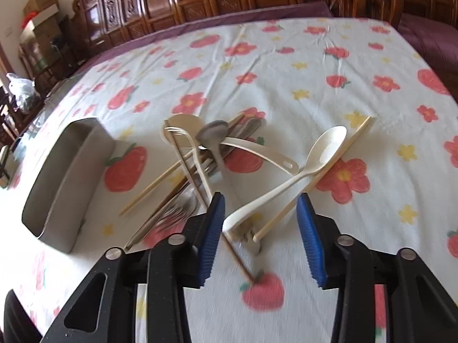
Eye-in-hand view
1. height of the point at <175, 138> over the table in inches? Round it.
1
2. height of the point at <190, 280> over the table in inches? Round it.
4
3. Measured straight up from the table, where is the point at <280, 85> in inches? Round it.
0
